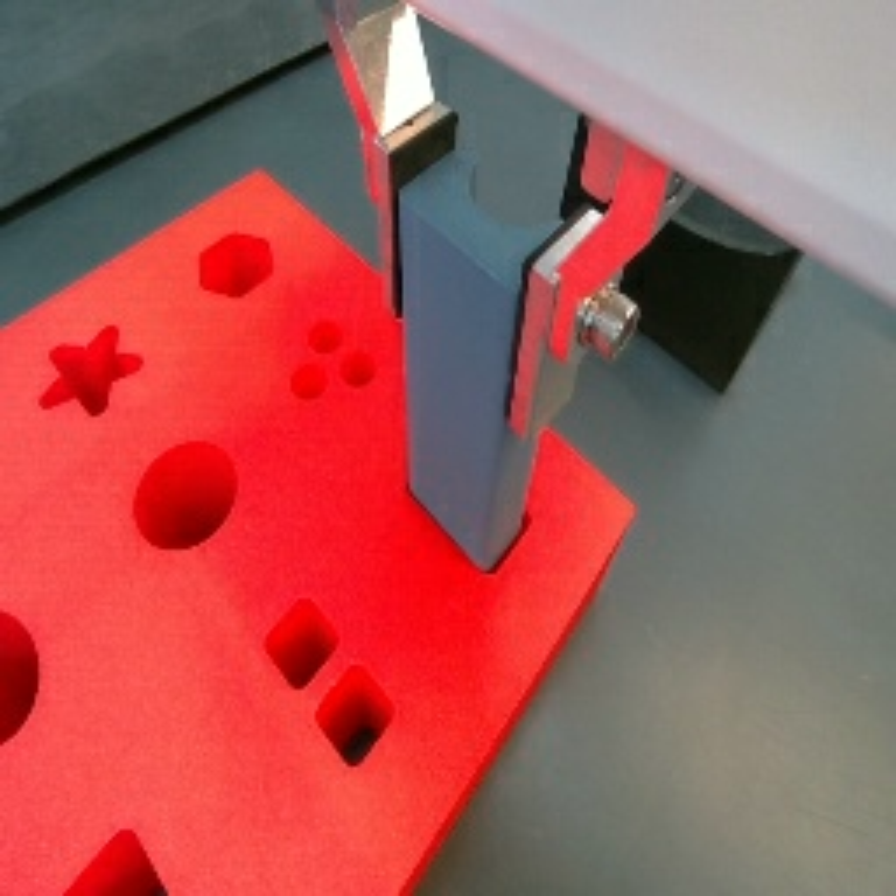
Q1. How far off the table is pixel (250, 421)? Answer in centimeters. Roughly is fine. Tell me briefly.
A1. It's 5 cm up.

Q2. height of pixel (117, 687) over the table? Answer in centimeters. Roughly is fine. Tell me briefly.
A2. It's 5 cm up.

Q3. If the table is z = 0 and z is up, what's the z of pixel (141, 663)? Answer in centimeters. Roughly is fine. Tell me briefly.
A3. It's 5 cm up.

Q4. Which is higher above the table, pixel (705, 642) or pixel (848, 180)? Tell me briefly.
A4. Pixel (848, 180) is higher.

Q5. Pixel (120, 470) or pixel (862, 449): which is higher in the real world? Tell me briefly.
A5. Pixel (120, 470) is higher.

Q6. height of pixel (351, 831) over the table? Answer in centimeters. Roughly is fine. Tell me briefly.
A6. It's 5 cm up.

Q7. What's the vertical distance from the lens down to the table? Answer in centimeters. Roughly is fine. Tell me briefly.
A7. The camera is at 21 cm.

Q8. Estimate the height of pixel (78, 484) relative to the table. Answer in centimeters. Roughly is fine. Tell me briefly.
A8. Its height is 5 cm.

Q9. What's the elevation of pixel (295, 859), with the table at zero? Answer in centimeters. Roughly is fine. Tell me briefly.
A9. It's 5 cm up.

